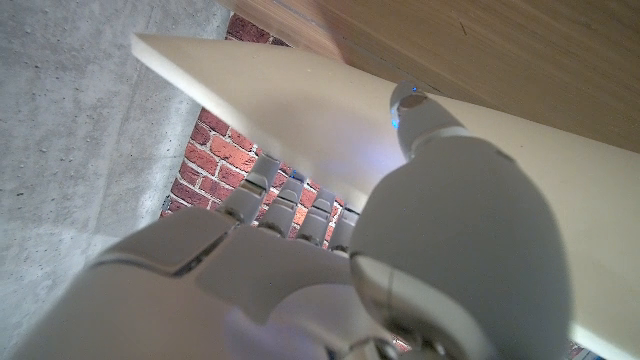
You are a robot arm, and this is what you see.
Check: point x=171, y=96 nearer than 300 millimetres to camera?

No

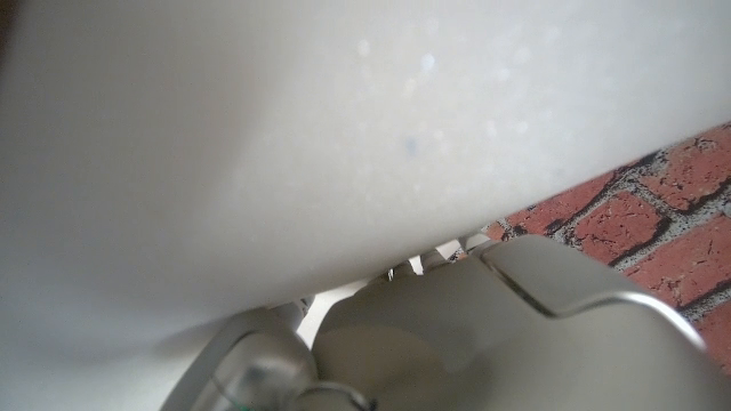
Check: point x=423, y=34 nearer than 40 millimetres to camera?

No

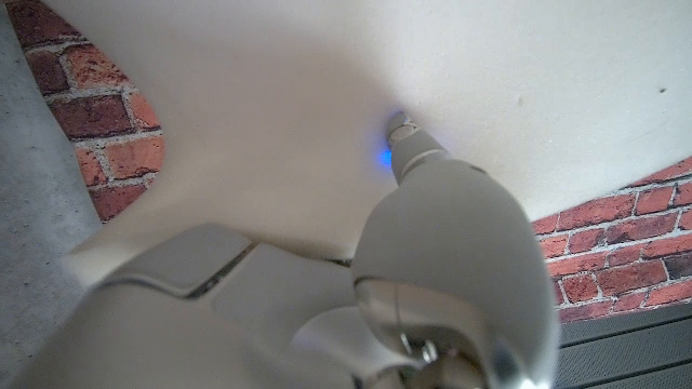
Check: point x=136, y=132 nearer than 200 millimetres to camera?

No

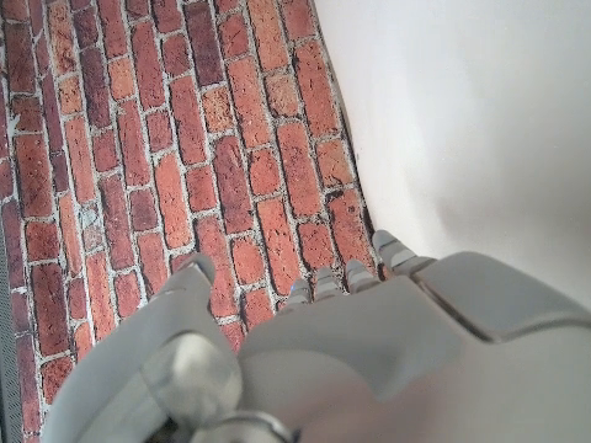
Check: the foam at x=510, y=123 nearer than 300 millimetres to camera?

Yes

